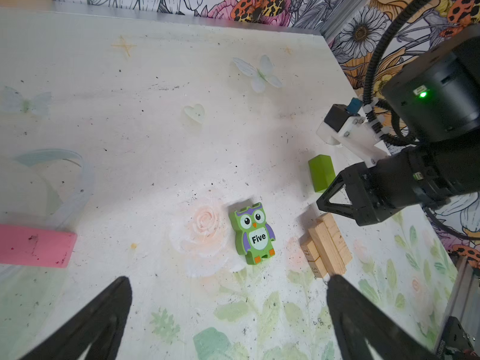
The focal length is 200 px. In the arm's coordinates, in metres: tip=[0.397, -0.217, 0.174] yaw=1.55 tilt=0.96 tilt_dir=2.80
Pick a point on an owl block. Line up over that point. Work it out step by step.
Owl block: at (253, 237)
Going straight down, the gripper lands at: (169, 279)
Error right in the image ≈ 0.101 m
Error up in the image ≈ 0.046 m
Image right, in the arm's axes = (cos(yaw), sin(yaw)) = (cos(1.55), sin(1.55)) = (0.021, 1.000)
Image up, in the arm's axes = (-sin(yaw), cos(yaw)) = (-1.000, 0.021)
Move = error right · image right + error up · image up = 0.101 · (0.021, 1.000) + 0.046 · (-1.000, 0.021) = (-0.044, 0.102) m
New position = tip + move = (0.397, -0.217) + (-0.044, 0.102) = (0.353, -0.115) m
Length of the move = √((-0.044)² + 0.102²) = 0.111 m
Lined up to begin with (within 0.02 m)? 0.111 ≥ 0.02, so no
